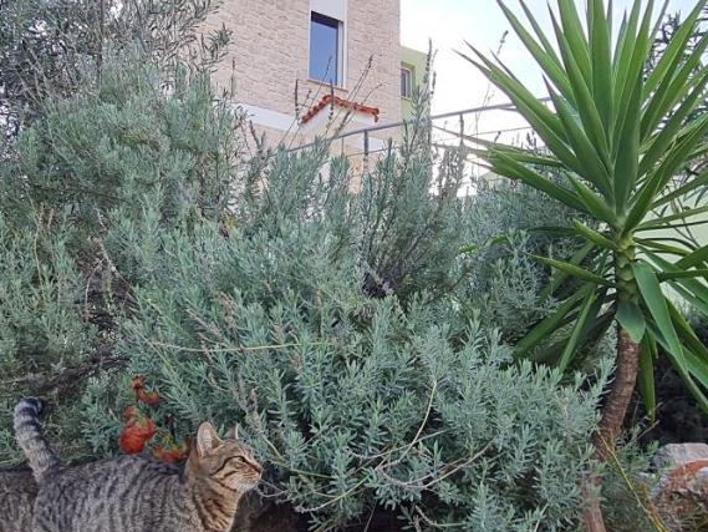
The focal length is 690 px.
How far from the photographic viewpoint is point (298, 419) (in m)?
2.23

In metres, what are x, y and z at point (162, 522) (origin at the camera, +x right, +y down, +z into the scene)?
(-0.57, 0.76, 2.00)

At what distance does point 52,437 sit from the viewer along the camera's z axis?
259 cm

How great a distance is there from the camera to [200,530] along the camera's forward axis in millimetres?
1976

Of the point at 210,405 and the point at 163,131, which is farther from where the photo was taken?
the point at 163,131

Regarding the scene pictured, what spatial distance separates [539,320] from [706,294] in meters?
0.61

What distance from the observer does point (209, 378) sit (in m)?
2.14

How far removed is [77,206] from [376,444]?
1.89m

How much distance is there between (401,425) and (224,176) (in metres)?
1.60

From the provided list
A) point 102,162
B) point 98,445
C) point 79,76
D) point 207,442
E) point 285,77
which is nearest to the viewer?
point 207,442

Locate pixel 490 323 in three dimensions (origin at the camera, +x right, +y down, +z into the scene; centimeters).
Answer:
(53, 23, 278)

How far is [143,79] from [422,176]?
1388 mm

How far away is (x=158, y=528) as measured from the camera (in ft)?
6.54

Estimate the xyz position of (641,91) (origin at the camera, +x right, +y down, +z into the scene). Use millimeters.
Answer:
(1077, -661, 2731)

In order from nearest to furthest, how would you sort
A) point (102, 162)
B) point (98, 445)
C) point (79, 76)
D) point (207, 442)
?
point (207, 442) < point (98, 445) < point (102, 162) < point (79, 76)

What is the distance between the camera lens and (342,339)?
2.23m

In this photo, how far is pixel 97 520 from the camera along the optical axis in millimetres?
2025

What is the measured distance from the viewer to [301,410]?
85.7 inches

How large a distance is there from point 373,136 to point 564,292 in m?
4.11

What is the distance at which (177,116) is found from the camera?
3.08 m

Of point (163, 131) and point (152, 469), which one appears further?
point (163, 131)

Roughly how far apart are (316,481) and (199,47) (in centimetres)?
360
